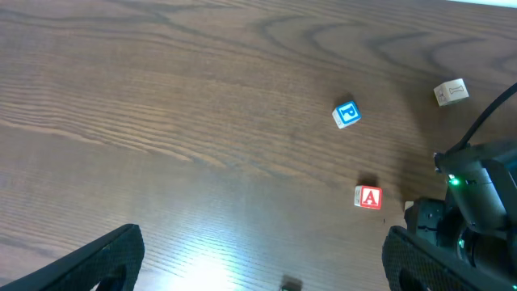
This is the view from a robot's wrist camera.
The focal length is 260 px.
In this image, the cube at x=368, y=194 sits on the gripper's right.
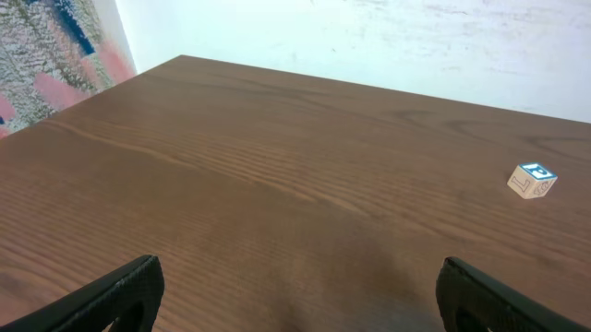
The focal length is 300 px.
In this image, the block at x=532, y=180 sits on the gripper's right.
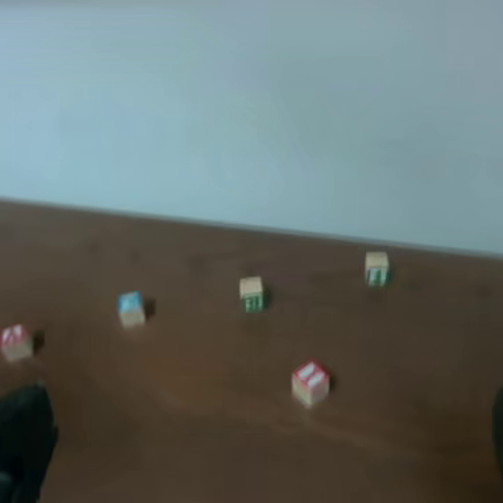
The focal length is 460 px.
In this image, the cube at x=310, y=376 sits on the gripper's right.
